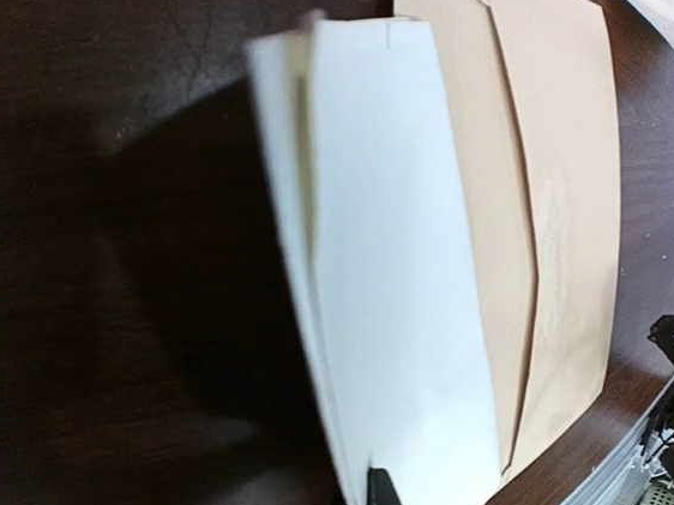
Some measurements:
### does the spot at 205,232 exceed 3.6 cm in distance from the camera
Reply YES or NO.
YES

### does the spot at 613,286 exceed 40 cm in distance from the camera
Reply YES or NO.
NO

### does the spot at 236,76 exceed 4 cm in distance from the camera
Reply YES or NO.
YES

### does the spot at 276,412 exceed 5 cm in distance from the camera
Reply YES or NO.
YES

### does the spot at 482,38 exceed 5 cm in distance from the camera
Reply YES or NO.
YES

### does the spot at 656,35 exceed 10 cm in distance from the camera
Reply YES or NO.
YES

